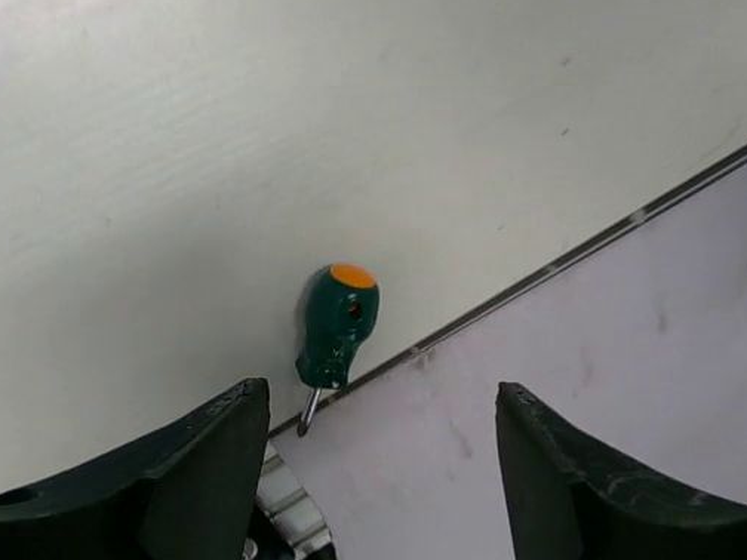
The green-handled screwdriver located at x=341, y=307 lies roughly 121 millimeters from the fingertips.
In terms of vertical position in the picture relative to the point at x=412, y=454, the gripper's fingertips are further up.
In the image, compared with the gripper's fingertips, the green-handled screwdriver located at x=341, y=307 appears higher.
